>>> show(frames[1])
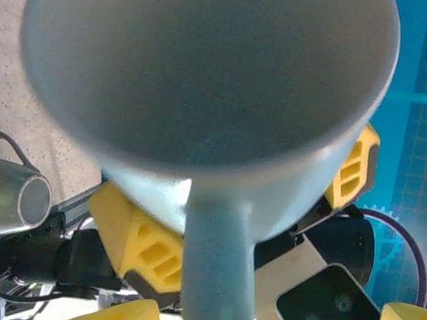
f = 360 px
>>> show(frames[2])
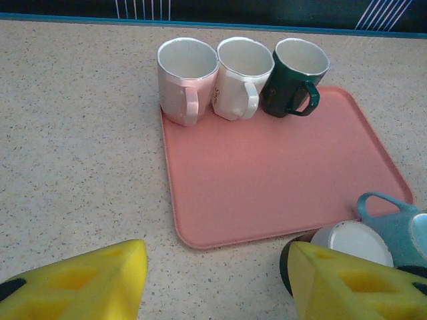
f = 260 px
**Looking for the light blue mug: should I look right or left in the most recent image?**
right

